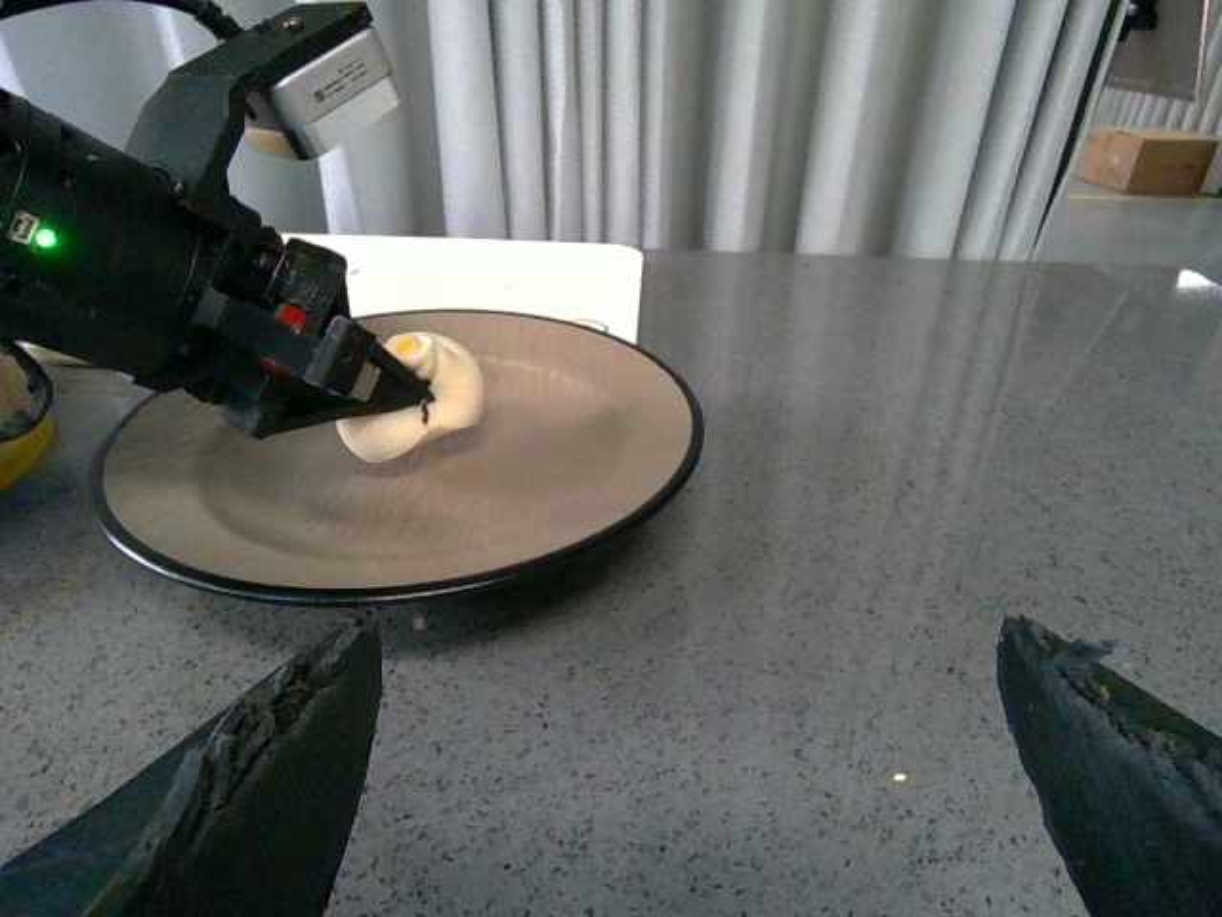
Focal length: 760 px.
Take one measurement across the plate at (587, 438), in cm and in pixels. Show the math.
Physical span ≈ 21.5 cm
Opposite edges: (93, 504), (699, 411)
Span in pixels = √((699 - 93)² + (504 - 411)²) = 613 px
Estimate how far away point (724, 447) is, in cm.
39.1
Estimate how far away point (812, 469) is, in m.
0.375
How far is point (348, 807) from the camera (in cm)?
9.1
